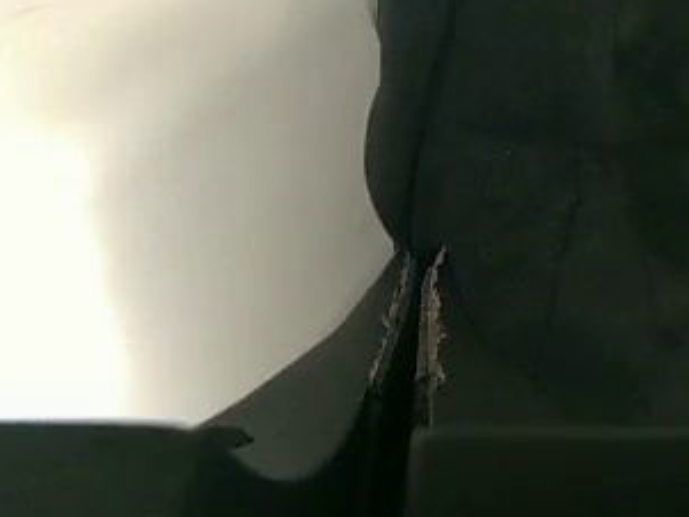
Q1. Camera distance of the spot at pixel [687, 67]? Answer in cm.
A1. It's 31.4 centimetres away.

Q2. What's the straight distance from the spot at pixel [1, 264] over to the spot at pixel [163, 74]? Answer in cm.
A2. It's about 7.6 centimetres.

Q3. Work out how far the spot at pixel [28, 65] is from the spot at pixel [28, 248]. Answer in cm.
A3. Around 5.6 centimetres.

Q4. How far is the spot at pixel [28, 65] from where the picture was taken? Answer in cm.
A4. Depth: 28.4 centimetres.

Q5. How far into the scene is the spot at pixel [163, 74], counting from the camera? Answer in cm.
A5. It's 29.3 centimetres away.

Q6. Next, the distance between the spot at pixel [630, 165] and the spot at pixel [305, 184]. Answer in cm.
A6. The distance is about 11.2 centimetres.

